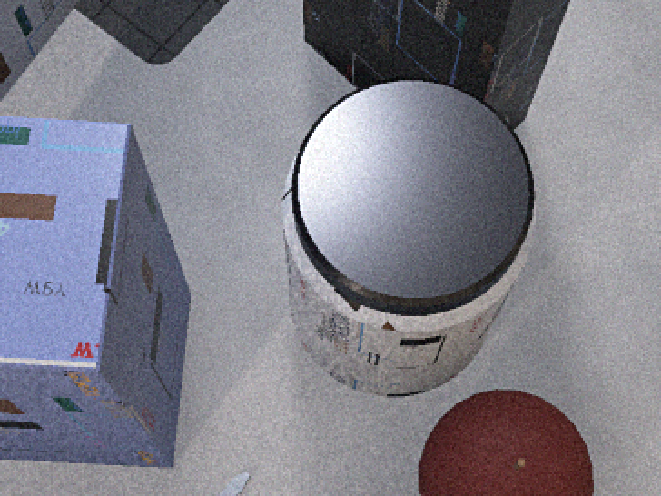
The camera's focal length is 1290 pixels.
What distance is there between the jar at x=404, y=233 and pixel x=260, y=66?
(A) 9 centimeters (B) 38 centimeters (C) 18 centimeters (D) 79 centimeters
C
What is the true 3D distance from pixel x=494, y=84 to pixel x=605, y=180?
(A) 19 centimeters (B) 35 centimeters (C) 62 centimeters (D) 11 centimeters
D
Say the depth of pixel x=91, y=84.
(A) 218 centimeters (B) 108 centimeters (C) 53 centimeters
C
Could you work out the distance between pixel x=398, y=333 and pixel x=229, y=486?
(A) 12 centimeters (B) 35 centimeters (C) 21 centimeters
A
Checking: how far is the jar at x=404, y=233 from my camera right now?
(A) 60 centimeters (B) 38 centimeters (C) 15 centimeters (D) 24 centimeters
B
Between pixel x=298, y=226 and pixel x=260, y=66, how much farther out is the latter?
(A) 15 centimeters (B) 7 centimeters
A
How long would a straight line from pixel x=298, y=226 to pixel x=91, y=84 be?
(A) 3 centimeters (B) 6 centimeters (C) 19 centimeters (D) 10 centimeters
C
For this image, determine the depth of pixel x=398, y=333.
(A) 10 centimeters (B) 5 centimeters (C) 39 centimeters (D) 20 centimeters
C
